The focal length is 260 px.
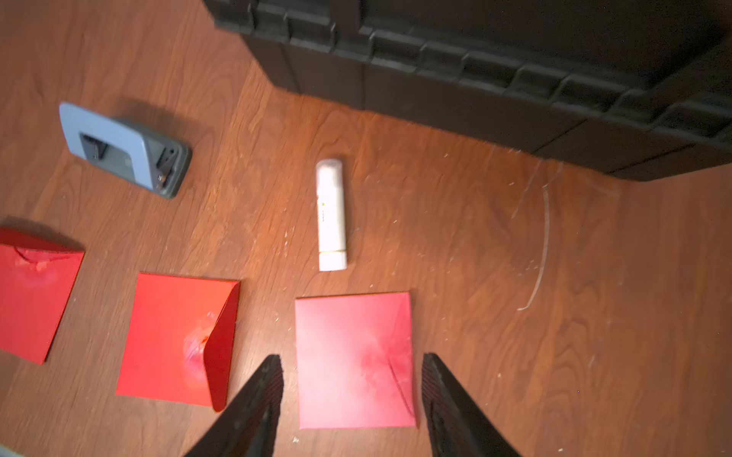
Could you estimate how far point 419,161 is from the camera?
0.26 metres

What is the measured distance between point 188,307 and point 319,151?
0.647 ft

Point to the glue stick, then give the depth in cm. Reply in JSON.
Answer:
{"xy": [331, 213], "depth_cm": 24.4}

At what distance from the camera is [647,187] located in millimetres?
240

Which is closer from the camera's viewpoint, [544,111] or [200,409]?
[544,111]

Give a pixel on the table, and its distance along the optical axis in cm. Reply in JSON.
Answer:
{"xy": [475, 237], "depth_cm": 24.8}

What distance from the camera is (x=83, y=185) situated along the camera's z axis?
0.28 metres

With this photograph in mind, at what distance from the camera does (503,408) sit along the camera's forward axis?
0.23 metres

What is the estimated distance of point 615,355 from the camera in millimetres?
227

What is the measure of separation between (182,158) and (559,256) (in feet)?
1.26

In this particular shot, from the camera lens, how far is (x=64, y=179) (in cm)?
28.5

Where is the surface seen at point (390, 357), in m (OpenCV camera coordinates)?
(0.035, 0.117, 0.241)

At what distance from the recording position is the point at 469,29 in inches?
5.54

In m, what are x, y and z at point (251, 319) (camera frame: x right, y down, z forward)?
(-0.100, 0.087, 0.253)

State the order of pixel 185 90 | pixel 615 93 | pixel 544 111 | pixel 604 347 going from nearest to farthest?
pixel 615 93 < pixel 544 111 < pixel 604 347 < pixel 185 90

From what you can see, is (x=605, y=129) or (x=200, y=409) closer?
(x=605, y=129)

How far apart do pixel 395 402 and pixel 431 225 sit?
15.8cm

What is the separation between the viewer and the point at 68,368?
0.26m

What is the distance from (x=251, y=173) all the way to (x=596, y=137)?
0.978ft
